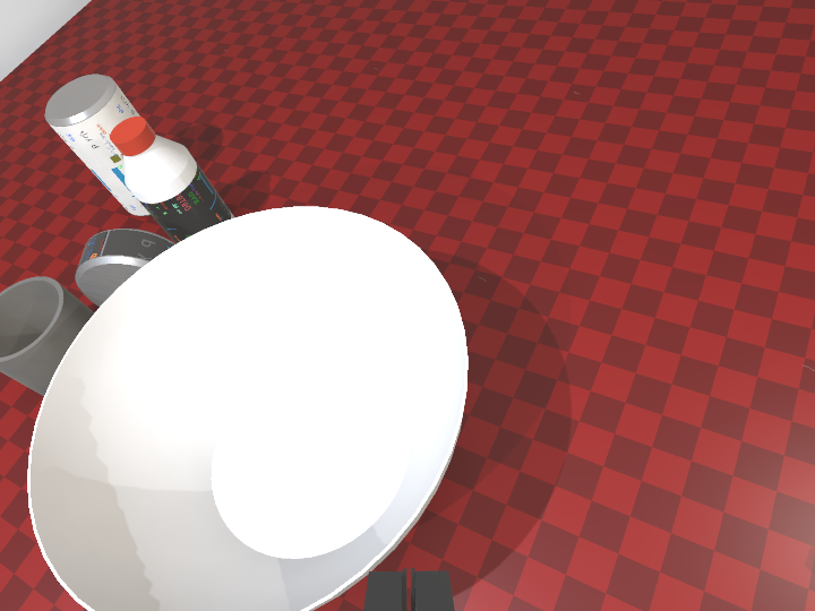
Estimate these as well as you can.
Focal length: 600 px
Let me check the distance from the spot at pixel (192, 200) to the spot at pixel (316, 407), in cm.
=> 21
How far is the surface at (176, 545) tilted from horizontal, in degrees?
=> 59
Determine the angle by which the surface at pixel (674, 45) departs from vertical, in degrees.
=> 90
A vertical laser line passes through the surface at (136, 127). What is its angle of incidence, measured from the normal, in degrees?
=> 1
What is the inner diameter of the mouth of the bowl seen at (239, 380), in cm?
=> 25
